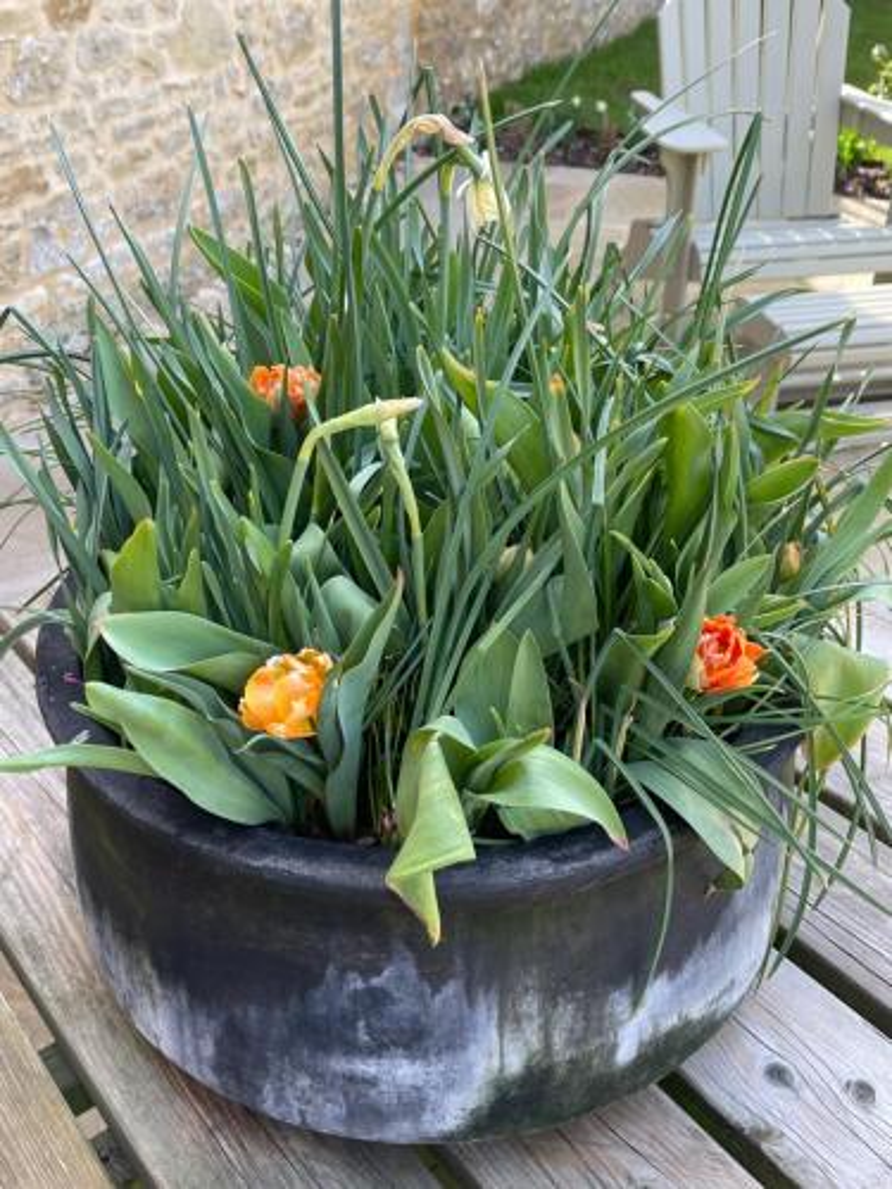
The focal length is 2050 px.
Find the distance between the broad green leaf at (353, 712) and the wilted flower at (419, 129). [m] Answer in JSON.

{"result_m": 0.38}

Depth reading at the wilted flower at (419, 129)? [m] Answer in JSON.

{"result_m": 1.34}

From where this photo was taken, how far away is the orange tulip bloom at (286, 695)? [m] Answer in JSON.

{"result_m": 1.29}

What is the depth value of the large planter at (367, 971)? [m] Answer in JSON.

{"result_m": 1.33}

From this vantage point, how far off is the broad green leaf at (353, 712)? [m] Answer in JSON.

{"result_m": 1.32}

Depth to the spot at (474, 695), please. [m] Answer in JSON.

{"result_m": 1.35}

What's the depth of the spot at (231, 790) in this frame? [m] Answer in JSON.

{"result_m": 1.33}

